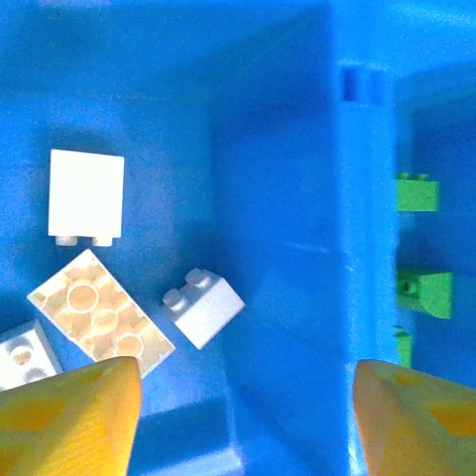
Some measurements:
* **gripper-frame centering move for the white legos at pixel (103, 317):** 6.5 centimeters to the left; 4.0 centimeters down
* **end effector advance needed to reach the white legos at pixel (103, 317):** 7.2 centimeters
